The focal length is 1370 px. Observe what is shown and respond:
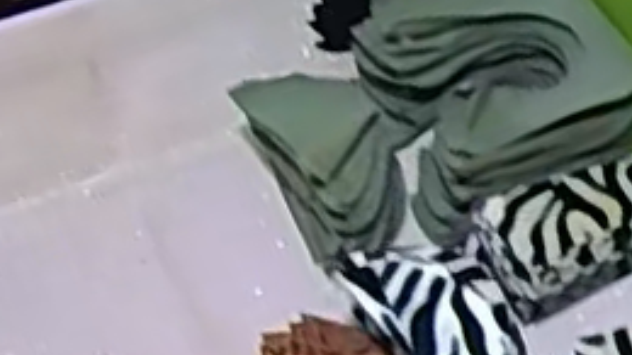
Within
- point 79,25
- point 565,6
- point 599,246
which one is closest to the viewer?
point 599,246

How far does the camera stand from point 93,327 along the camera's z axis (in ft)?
2.517

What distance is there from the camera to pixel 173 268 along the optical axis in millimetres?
796

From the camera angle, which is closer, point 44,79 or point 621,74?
point 621,74

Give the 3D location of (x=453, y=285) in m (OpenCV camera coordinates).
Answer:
(0.068, 0.054, 0.680)

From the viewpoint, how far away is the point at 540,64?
0.836 m

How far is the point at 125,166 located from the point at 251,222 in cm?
10.4

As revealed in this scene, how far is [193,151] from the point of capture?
85.8 centimetres

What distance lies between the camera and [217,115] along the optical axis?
86.2cm

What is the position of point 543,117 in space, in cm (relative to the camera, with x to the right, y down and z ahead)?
(12.7, -3.3, 76.1)

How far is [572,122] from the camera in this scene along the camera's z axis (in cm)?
75.8

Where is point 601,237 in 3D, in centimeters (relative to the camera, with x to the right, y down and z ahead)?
(15.3, 3.2, 72.5)

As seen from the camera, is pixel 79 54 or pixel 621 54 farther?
pixel 79 54

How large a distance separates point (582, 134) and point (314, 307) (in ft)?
0.584

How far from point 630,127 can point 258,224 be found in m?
0.224

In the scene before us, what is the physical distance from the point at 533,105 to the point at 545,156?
35 millimetres

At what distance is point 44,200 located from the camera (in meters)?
0.853

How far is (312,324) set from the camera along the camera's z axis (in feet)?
2.445

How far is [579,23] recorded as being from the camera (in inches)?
32.43

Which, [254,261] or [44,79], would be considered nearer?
[254,261]

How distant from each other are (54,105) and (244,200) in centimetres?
15.3

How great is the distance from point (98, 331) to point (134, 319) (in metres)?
0.025

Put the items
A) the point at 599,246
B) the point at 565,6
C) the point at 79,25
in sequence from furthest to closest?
1. the point at 79,25
2. the point at 565,6
3. the point at 599,246
